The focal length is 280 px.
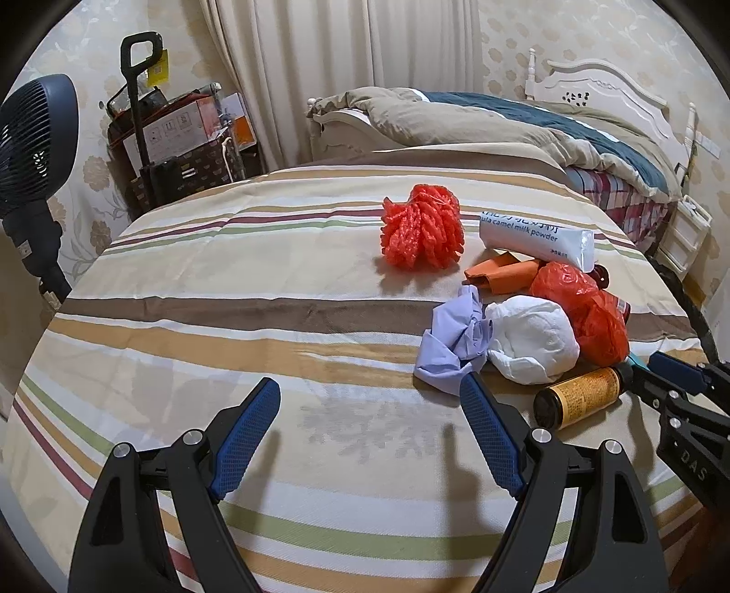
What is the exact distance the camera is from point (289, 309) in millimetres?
184

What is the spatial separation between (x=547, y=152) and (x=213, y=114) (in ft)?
4.39

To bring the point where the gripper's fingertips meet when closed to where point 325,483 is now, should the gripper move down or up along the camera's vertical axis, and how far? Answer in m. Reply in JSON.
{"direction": "down", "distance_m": 0.046}

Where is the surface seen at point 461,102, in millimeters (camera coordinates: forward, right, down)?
(833, 367, -795)

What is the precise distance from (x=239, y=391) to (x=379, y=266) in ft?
0.43

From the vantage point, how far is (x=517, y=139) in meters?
0.38

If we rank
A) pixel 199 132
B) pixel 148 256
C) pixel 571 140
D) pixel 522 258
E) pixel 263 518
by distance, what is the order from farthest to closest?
pixel 199 132 → pixel 571 140 → pixel 148 256 → pixel 522 258 → pixel 263 518

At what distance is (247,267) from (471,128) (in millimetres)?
478

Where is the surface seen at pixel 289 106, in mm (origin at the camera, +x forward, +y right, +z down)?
(1437, -507, -1314)

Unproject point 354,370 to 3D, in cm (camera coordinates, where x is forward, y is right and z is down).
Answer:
(15.0, -0.7, 3.4)

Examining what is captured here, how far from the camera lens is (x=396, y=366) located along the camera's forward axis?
5.88 inches

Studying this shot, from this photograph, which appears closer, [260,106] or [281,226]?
[281,226]

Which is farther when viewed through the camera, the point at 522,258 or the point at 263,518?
the point at 522,258

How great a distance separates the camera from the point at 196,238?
0.891 feet

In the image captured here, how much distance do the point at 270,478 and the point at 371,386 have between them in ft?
0.23

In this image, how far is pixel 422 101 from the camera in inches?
24.21

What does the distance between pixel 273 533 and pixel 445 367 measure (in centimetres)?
11.5

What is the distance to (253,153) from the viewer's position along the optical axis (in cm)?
148.4

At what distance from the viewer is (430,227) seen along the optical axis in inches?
7.07

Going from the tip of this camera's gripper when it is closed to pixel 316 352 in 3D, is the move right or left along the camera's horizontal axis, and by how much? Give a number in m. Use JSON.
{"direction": "left", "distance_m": 0.029}

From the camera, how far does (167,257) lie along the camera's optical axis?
0.25 meters

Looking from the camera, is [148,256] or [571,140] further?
[571,140]

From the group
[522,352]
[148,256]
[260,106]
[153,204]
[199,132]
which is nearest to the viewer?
[522,352]

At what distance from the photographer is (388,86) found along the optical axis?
154.5cm

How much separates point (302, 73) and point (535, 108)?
150.0 cm

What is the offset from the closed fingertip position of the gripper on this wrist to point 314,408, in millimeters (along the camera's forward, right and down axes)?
(5, -27, 17)

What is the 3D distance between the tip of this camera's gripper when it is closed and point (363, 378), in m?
0.02
